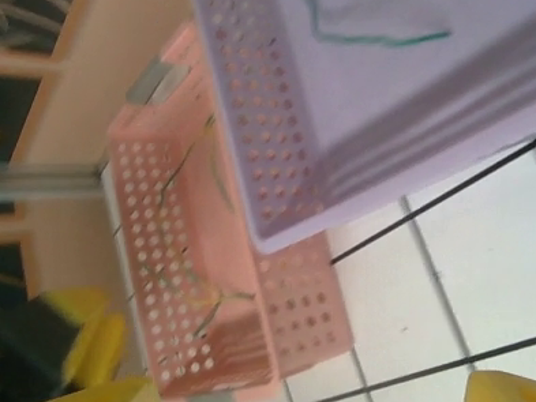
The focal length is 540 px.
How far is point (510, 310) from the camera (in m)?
0.32
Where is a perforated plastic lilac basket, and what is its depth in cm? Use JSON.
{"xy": [337, 128], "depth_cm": 41.6}
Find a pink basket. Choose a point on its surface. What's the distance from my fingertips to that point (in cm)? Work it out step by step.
Where the fingertips would meet: pixel (311, 401), depth ≈ 9.3 cm
Pink basket: pixel (280, 320), depth ≈ 37.2 cm
Ahead = object depth - fingertip depth = 37.2 - 9.3 = 27.9 cm
Right of the fingertips ≈ -1.5 cm
Down from the fingertips ≈ 4.7 cm
Total distance = √(ahead² + right² + down²) = √(27.9² + (-1.5)² + 4.7²) = 28.3 cm
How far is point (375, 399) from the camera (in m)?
0.40
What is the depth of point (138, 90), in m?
0.51
